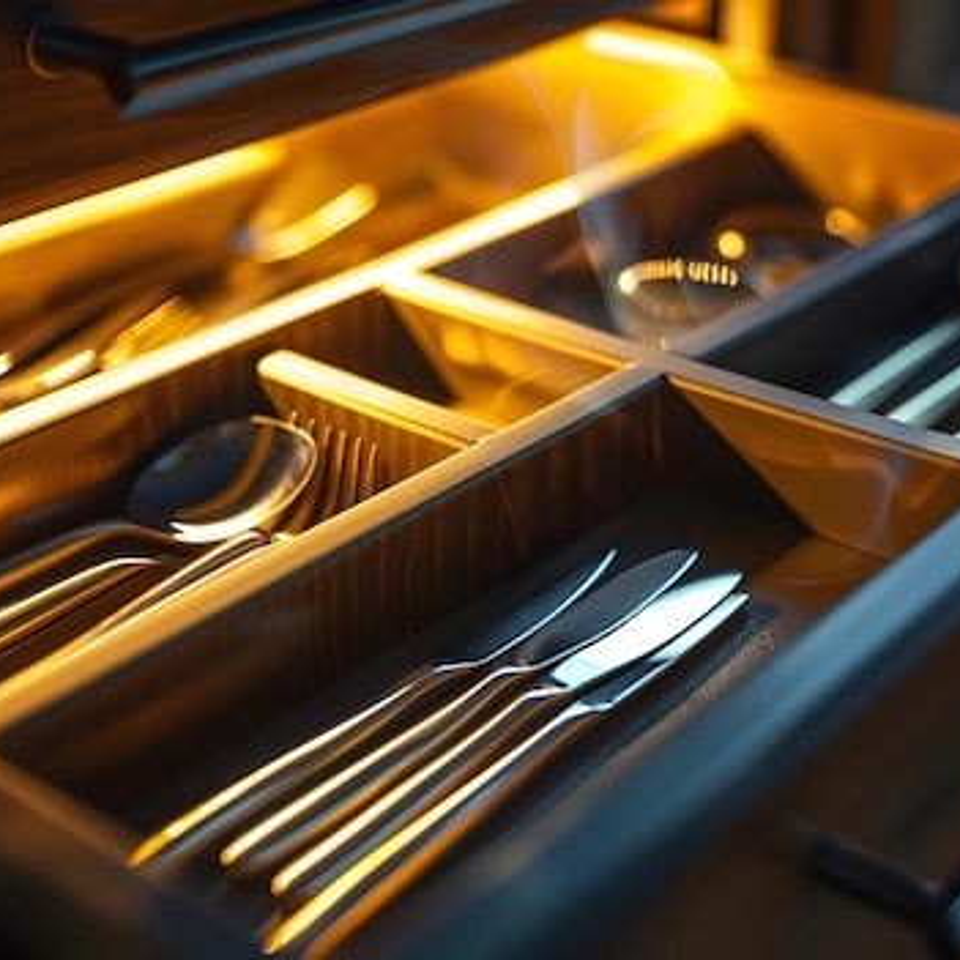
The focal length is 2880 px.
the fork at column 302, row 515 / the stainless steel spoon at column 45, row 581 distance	0.096 m
